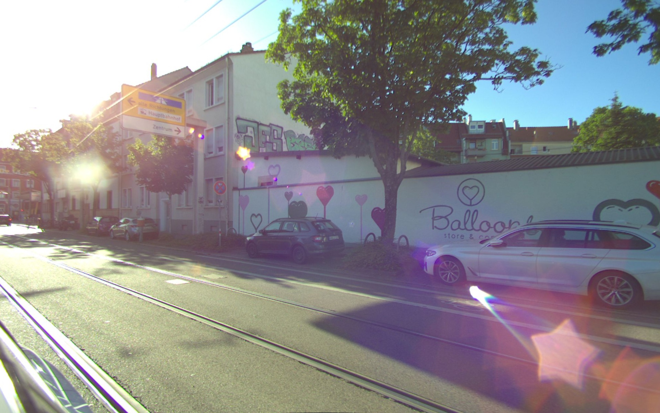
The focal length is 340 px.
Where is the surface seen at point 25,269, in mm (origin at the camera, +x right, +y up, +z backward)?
(-8223, -1713, -9427)

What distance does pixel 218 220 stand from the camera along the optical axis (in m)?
21.0

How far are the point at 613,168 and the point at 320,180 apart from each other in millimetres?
10452

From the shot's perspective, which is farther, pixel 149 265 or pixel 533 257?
pixel 149 265

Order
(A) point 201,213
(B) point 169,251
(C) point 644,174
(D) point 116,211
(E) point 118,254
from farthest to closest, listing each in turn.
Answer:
(D) point 116,211 → (A) point 201,213 → (B) point 169,251 → (E) point 118,254 → (C) point 644,174

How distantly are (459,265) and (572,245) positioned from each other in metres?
2.46

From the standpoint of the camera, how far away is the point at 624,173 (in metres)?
8.68

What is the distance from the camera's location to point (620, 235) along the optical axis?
6.11m

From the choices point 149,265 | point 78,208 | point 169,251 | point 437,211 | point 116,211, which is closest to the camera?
point 149,265

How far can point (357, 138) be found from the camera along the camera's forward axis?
1099 cm

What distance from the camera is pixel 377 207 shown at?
531 inches

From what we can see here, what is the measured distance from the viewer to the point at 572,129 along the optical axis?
2353 inches

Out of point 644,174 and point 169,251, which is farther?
point 169,251

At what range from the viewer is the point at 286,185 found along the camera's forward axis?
57.2ft

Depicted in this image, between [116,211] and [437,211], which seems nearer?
[437,211]

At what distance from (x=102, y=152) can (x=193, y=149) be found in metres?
16.0

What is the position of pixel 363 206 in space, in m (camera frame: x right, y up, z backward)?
(1.57, -0.05, -13.94)

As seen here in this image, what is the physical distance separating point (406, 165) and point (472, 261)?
136 inches

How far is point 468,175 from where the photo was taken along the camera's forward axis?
11.2m

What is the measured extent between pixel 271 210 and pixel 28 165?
108 ft

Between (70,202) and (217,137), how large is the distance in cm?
3364

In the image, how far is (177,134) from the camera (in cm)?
1736

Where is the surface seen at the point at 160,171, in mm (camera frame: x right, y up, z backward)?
(-8986, 1783, -18709)
